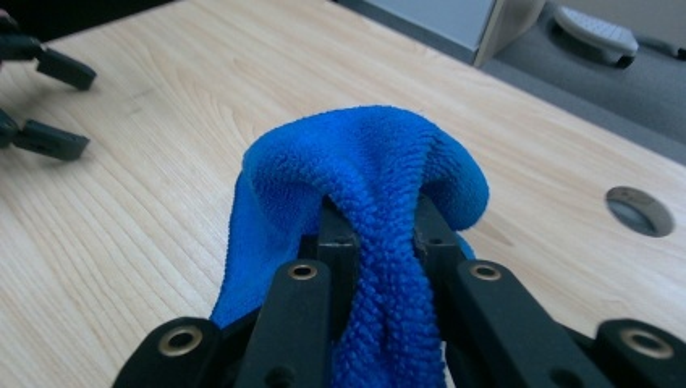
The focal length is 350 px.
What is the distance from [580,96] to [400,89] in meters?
1.35

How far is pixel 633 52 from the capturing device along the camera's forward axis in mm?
1443

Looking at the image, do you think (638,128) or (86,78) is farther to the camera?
(638,128)

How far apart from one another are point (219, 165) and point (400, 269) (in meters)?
0.24

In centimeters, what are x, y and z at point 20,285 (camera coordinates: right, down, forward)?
(-19.9, 5.7, 21.6)

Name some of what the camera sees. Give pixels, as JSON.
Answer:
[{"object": "blue cloth", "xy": [372, 177]}]

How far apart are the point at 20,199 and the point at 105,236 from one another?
0.08 metres

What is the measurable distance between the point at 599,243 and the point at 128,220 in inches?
13.49

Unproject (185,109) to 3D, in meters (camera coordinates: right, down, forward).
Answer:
(-0.146, -0.079, 0.326)

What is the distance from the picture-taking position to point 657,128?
1266mm

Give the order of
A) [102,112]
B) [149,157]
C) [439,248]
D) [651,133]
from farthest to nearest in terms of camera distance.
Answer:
1. [651,133]
2. [102,112]
3. [149,157]
4. [439,248]

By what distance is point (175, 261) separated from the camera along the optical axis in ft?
0.76

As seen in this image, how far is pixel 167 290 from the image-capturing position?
0.22 meters

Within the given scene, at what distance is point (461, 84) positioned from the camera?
0.37 metres

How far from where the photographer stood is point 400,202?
89mm

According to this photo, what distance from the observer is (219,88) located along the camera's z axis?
1.140ft

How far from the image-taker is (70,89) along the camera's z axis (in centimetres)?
33.6

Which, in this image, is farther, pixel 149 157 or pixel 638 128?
pixel 638 128
